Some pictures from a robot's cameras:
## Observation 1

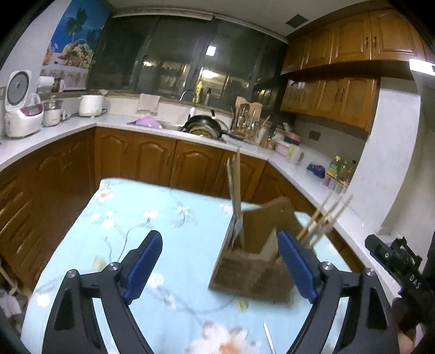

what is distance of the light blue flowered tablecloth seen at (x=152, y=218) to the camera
In camera coordinates, the light blue flowered tablecloth seen at (x=152, y=218) has a depth of 36.2 centimeters.

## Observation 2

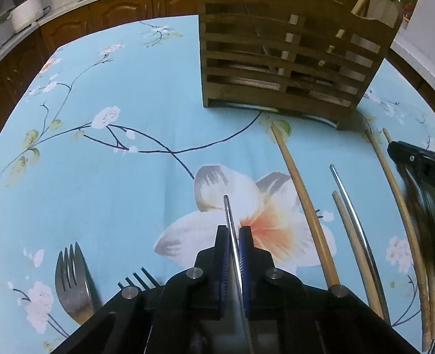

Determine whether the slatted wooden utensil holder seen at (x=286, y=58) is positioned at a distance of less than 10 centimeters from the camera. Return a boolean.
false

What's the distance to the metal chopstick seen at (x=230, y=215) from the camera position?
In camera coordinates, the metal chopstick seen at (x=230, y=215) has a depth of 13.3 centimeters.

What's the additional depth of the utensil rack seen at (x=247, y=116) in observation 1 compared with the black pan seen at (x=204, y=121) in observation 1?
How much farther the utensil rack seen at (x=247, y=116) in observation 1 is than the black pan seen at (x=204, y=121) in observation 1 from the camera: 29.0 centimeters.

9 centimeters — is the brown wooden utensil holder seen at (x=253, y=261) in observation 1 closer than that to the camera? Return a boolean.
false

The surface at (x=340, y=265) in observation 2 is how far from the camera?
The depth at the surface at (x=340, y=265) in observation 2 is 11.3 centimeters.

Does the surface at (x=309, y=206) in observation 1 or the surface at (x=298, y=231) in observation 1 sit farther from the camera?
From the camera's viewpoint, the farther of the surface at (x=309, y=206) in observation 1 and the surface at (x=298, y=231) in observation 1 is the surface at (x=309, y=206) in observation 1.

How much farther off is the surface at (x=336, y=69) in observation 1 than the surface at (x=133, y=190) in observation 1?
The depth gap between the surface at (x=133, y=190) in observation 1 and the farther surface at (x=336, y=69) in observation 1 is 38.9 centimeters.

